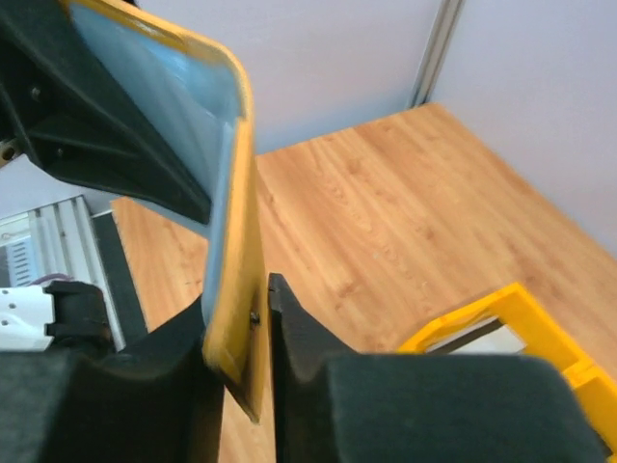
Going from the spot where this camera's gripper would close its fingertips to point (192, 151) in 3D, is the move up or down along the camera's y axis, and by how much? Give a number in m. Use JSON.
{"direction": "up", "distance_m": 0.047}

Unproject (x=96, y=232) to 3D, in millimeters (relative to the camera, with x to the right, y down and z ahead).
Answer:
(-351, 2, 656)

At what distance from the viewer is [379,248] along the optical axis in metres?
0.674

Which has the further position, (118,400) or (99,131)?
(99,131)

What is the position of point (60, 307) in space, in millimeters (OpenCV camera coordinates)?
(-256, 78, 403)

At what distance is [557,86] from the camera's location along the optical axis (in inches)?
27.02

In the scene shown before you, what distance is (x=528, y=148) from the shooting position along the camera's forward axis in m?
0.771

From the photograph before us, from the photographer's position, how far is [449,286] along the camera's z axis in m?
0.640

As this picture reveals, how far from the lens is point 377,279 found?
2.092 ft

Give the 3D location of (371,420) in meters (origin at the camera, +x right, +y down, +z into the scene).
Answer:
(0.005, 0.014, 0.031)

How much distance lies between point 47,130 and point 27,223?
60.6 centimetres

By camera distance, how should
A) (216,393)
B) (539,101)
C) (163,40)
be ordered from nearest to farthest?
1. (216,393)
2. (163,40)
3. (539,101)

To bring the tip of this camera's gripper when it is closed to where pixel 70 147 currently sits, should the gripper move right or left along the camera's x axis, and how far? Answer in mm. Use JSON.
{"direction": "left", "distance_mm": 82}

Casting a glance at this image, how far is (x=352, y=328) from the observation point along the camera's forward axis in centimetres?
58.5

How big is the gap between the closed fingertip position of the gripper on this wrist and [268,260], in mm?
493

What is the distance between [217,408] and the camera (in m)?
0.100

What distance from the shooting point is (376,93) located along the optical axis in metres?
0.869

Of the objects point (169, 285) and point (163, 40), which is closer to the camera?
point (163, 40)

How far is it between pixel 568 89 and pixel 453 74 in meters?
0.231

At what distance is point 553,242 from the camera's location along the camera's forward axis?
71.0cm

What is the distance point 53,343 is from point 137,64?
36.2 centimetres

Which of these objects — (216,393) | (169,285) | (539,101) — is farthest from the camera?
(539,101)

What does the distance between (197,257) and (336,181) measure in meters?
0.285

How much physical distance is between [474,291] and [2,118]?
62.3 cm

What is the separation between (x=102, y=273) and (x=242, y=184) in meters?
0.591

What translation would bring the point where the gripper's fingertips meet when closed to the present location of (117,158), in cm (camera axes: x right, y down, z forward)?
(-5.8, -4.9, 1.5)

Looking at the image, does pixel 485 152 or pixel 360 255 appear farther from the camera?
pixel 485 152
